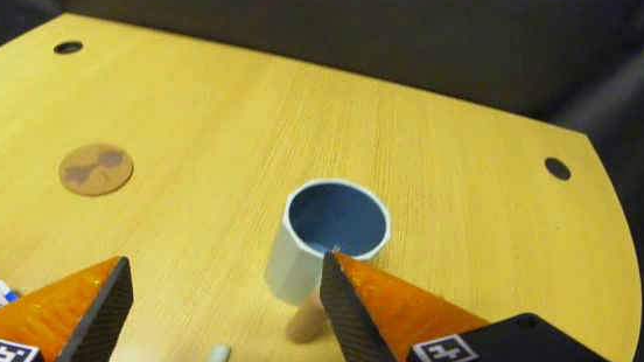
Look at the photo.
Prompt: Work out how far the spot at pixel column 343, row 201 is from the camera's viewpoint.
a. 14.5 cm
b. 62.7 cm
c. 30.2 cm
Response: c. 30.2 cm

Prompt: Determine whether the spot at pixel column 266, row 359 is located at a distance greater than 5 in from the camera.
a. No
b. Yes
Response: b. Yes

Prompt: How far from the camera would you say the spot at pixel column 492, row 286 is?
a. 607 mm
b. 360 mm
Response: b. 360 mm

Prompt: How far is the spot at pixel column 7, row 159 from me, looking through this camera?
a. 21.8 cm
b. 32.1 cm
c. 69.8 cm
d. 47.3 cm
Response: b. 32.1 cm

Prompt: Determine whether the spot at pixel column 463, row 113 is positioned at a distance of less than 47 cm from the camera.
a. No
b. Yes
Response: a. No

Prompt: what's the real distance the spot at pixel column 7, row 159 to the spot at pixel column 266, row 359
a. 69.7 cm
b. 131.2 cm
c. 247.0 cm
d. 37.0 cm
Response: d. 37.0 cm

